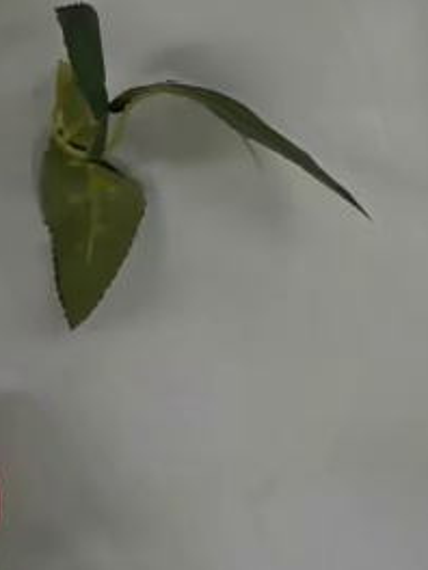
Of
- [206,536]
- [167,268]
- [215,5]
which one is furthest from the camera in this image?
[206,536]

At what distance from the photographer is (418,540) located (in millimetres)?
272

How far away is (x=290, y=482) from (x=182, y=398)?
0.042 meters

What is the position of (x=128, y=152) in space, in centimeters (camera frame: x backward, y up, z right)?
(-23.9, 3.8, -2.4)

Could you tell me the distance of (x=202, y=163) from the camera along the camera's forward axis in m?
0.239

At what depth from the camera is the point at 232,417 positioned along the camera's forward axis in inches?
10.36

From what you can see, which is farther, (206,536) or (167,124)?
(206,536)

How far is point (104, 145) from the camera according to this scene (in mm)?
233

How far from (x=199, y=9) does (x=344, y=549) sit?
0.169 m

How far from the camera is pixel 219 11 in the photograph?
225 mm

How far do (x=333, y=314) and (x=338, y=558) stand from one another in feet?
0.265

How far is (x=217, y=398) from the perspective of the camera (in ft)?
0.858

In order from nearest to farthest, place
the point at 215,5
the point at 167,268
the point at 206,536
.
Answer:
the point at 215,5 < the point at 167,268 < the point at 206,536

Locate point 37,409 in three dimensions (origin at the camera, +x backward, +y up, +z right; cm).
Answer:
(-26.7, -3.9, -5.6)

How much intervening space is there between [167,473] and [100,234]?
0.081 meters

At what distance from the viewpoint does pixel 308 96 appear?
231 mm

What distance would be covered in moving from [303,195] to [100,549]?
13.5cm

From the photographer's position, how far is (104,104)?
0.219m

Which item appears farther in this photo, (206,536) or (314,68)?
(206,536)

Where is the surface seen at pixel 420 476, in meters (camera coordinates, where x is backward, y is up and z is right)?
(-0.265, -0.056, 0.061)

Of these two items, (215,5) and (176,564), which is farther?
(176,564)

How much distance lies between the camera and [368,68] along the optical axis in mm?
228

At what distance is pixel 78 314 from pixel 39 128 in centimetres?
5.6
